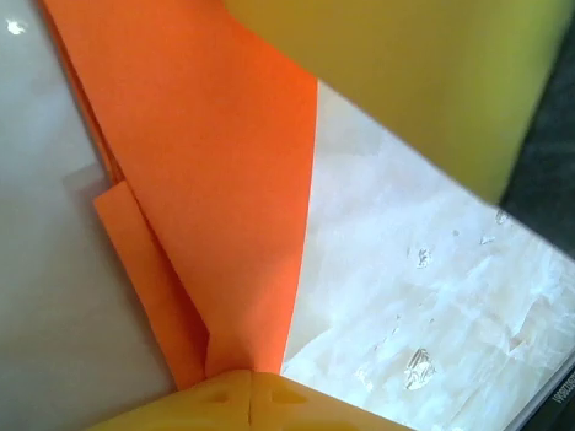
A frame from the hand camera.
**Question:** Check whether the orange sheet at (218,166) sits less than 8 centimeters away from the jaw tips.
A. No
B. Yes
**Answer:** B

